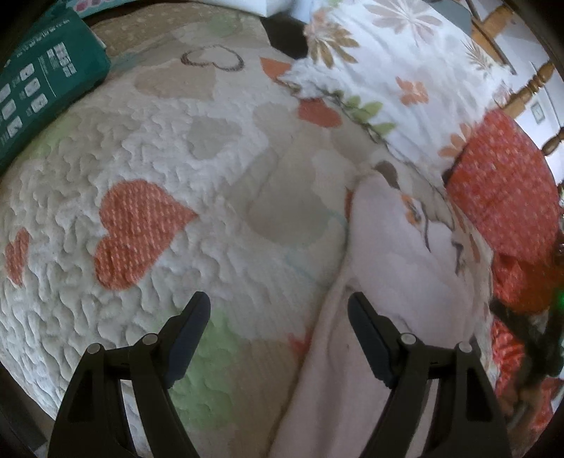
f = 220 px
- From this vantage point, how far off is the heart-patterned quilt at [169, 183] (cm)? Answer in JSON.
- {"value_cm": 16.7}
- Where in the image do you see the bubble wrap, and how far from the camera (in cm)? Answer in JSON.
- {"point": null, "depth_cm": null}
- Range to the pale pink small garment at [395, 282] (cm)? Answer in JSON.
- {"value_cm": 23.5}
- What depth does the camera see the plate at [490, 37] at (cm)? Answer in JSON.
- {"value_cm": null}
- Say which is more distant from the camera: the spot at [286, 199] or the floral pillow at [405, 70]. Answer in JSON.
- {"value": "floral pillow at [405, 70]"}
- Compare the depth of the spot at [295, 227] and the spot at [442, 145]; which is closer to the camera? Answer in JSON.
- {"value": "spot at [295, 227]"}
